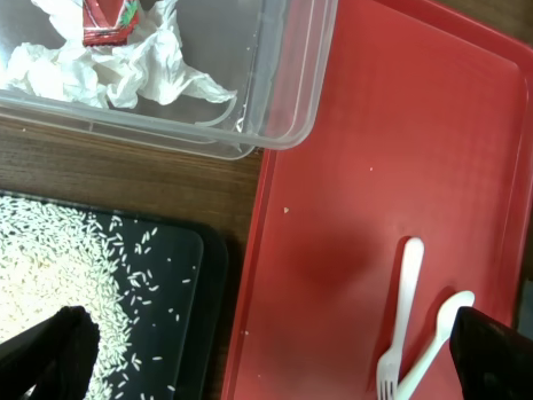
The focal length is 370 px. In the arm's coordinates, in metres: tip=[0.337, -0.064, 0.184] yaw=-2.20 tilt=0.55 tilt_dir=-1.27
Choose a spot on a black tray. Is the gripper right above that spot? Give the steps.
Black tray: at (188, 243)
Going straight down, the gripper lands at: (185, 233)
Gap right in the picture ~ 0.002 m
Gap up in the picture ~ -0.007 m
Picture right, in the arm's axes = (cos(yaw), sin(yaw)) = (cos(-2.20), sin(-2.20)) = (-0.589, -0.808)
Picture up, in the arm's axes = (-sin(yaw), cos(yaw)) = (0.808, -0.589)
Move = gap right * picture right + gap up * picture up = 0.002 * (-0.589, -0.808) + (-0.007) * (0.808, -0.589) = (-0.007, 0.003) m
New position = tip + move = (0.337, -0.064) + (-0.007, 0.003) = (0.330, -0.061) m
Length of the move = sqrt((-0.007)**2 + 0.003**2) = 0.008 m
Lined up (within 0.02 m)? 0.008 < 0.02, so yes
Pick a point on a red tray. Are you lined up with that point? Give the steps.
Red tray: at (415, 163)
Going straight down, the gripper lands at: (185, 233)
Gap right in the picture ~ 0.210 m
Gap up in the picture ~ 0.058 m
Picture right, in the arm's axes = (cos(yaw), sin(yaw)) = (cos(-2.20), sin(-2.20)) = (-0.589, -0.808)
Picture up, in the arm's axes = (-sin(yaw), cos(yaw)) = (0.808, -0.589)
Move = gap right * picture right + gap up * picture up = 0.210 * (-0.589, -0.808) + 0.058 * (0.808, -0.589) = (-0.077, -0.204) m
New position = tip + move = (0.337, -0.064) + (-0.077, -0.204) = (0.260, -0.268) m
Length of the move = sqrt((-0.077)**2 + (-0.204)**2) = 0.218 m
Lined up (within 0.02 m)? 0.218 >= 0.02, so no
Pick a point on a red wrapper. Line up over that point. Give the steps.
Red wrapper: at (111, 5)
Going straight down, the gripper lands at: (185, 233)
Gap right in the picture ~ -0.047 m
Gap up in the picture ~ 0.136 m
Picture right, in the arm's axes = (cos(yaw), sin(yaw)) = (cos(-2.20), sin(-2.20)) = (-0.589, -0.808)
Picture up, in the arm's axes = (-sin(yaw), cos(yaw)) = (0.808, -0.589)
Move = gap right * picture right + gap up * picture up = -0.047 * (-0.589, -0.808) + 0.136 * (0.808, -0.589) = (0.138, -0.042) m
New position = tip + move = (0.337, -0.064) + (0.138, -0.042) = (0.475, -0.106) m
Length of the move = sqrt(0.138**2 + (-0.042)**2) = 0.144 m
Lined up before moving (within 0.02 m)? 0.144 >= 0.02, so no
